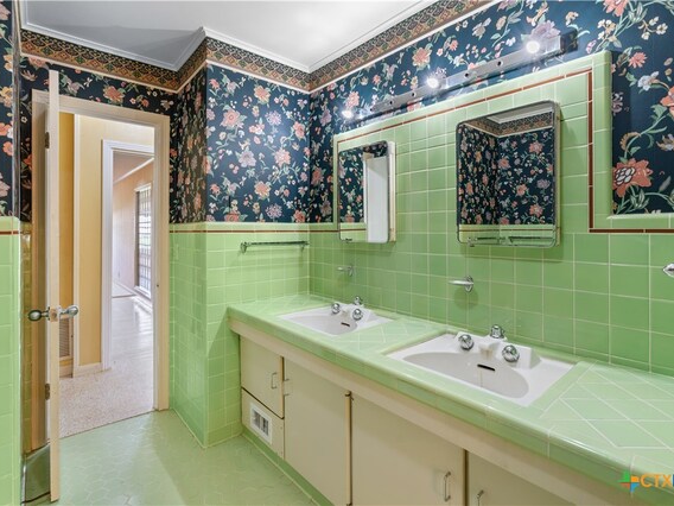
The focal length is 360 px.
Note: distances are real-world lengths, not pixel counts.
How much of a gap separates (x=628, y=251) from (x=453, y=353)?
2.42 feet

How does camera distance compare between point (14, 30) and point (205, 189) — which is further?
point (205, 189)

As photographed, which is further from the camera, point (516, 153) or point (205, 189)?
point (205, 189)

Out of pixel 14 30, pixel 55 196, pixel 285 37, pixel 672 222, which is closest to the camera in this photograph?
pixel 672 222

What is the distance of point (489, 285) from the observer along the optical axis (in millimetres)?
1607

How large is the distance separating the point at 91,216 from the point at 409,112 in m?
3.21

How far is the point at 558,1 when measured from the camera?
1.40 metres

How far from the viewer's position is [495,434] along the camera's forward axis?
96 cm

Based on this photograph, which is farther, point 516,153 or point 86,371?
point 86,371

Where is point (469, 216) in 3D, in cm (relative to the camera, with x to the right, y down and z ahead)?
(62, -17, 166)

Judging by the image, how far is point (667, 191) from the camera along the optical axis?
1169mm

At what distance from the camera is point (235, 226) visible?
2317 millimetres

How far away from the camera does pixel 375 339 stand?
156 centimetres

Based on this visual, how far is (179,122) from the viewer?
258 cm

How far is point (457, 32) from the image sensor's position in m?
1.73

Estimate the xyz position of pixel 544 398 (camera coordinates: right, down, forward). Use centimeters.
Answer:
(59, 42, 101)

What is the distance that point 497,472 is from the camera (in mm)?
1023

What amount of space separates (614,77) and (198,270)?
88.7 inches

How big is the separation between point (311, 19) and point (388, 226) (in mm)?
1244

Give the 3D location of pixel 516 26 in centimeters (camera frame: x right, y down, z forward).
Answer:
(77, -97, 152)

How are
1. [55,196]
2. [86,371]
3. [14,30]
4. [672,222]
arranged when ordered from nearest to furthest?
[672,222]
[14,30]
[55,196]
[86,371]

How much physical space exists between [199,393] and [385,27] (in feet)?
8.15

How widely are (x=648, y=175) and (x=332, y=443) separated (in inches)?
63.2
